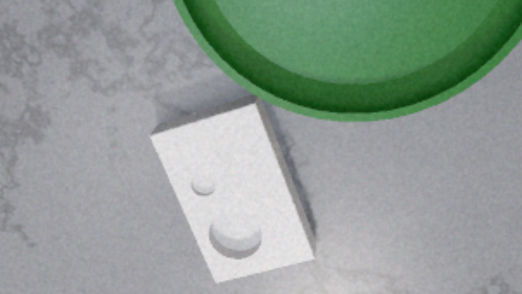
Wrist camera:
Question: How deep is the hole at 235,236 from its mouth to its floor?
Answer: About 0.3 in

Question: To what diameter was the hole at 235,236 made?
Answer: About 1.1 in

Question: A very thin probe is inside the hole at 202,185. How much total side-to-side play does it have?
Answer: About 0.5 in

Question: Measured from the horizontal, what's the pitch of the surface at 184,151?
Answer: About 0 degrees

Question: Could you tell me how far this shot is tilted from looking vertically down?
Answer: About 25 degrees

